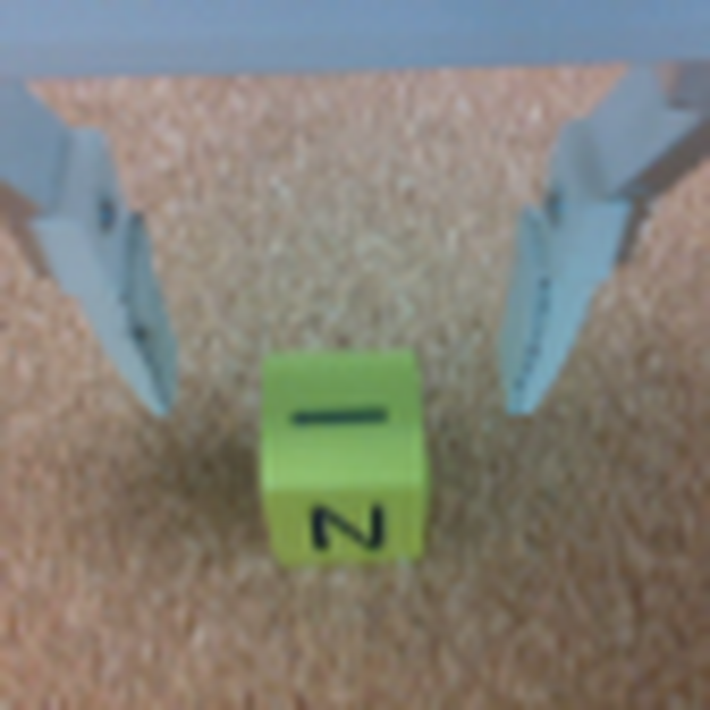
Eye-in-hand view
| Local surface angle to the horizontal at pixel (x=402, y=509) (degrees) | 88 |
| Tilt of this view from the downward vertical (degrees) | 37 |
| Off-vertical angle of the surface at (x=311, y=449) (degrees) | 82 |
